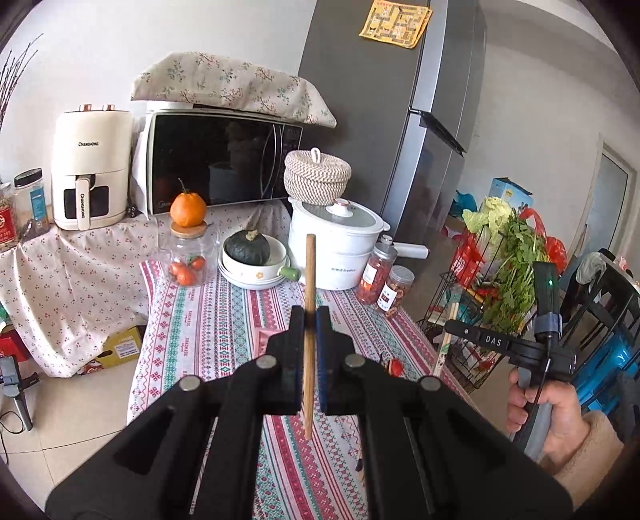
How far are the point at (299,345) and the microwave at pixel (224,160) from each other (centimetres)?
Approx. 60.5cm.
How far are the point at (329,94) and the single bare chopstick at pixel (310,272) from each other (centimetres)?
Approx. 89.8cm.
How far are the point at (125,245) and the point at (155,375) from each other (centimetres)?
Approx. 38.2cm.
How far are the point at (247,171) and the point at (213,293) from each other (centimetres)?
Approx. 35.6cm.
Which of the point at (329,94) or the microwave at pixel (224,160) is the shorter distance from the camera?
The microwave at pixel (224,160).
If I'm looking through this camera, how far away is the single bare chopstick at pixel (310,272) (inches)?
Approx. 5.5in.
